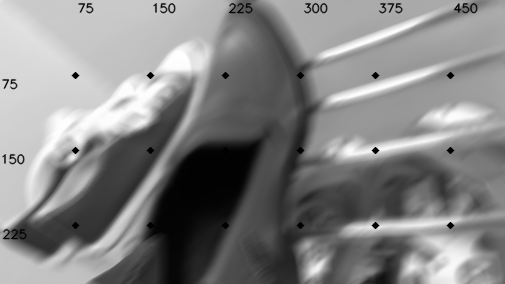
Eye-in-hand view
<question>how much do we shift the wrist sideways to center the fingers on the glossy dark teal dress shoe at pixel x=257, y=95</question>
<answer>34 mm right</answer>
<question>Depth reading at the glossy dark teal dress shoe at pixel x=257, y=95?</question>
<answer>approx. 232 mm</answer>
